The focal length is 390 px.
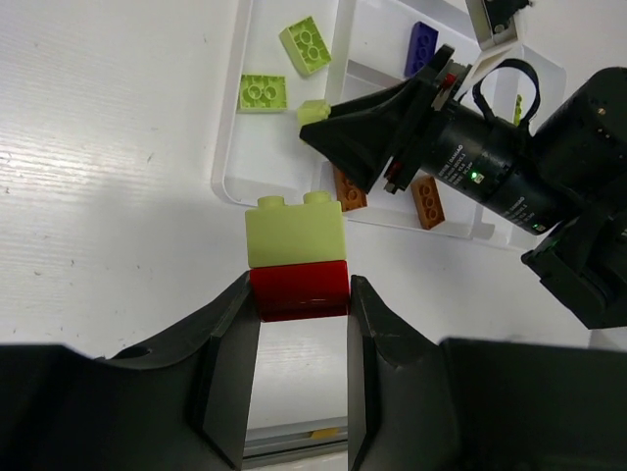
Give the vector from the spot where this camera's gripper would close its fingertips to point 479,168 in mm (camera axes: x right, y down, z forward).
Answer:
(125, -67, 126)

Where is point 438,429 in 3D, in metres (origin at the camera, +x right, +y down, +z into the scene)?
(0.014, 0.021, 0.042)

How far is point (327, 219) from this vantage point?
126 mm

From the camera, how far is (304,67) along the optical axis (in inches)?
14.93

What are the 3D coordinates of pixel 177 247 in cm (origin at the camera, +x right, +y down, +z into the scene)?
(-12.8, 0.8, 36.2)

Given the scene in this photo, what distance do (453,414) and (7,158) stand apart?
0.369 meters

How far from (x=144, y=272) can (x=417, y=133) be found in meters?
0.264

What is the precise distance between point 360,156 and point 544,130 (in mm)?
127

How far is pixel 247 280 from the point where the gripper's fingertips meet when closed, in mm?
24

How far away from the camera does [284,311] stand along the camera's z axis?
0.430 feet

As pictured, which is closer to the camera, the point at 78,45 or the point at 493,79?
the point at 78,45

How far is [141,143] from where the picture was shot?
338 mm

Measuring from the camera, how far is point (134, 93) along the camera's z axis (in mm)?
331

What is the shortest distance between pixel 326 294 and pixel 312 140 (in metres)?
0.220

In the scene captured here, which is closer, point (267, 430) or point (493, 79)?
point (267, 430)

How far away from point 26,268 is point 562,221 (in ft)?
1.362

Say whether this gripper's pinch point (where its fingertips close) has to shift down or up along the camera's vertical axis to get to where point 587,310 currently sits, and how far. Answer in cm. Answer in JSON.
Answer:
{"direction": "down", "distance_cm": 3.3}

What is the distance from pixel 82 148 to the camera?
31.7cm

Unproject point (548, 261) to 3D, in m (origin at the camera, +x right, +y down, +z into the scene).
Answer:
(0.163, 0.016, 0.265)

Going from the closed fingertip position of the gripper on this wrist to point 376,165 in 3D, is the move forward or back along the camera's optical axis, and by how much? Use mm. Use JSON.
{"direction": "forward", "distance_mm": 149}

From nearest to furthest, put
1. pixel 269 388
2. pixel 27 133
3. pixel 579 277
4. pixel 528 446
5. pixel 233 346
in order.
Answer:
pixel 528 446, pixel 233 346, pixel 579 277, pixel 27 133, pixel 269 388

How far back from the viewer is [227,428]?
96 millimetres

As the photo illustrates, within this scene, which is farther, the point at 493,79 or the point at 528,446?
the point at 493,79

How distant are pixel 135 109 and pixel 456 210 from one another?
1.328 feet

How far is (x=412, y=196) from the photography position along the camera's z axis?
484 mm

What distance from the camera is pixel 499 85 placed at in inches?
21.06

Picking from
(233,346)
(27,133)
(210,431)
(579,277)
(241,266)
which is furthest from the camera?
(241,266)
